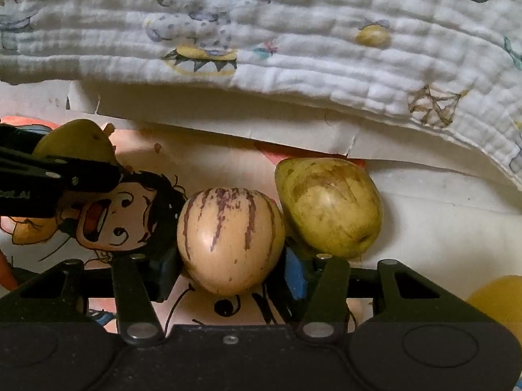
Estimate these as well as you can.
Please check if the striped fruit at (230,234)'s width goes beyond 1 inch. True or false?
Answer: true
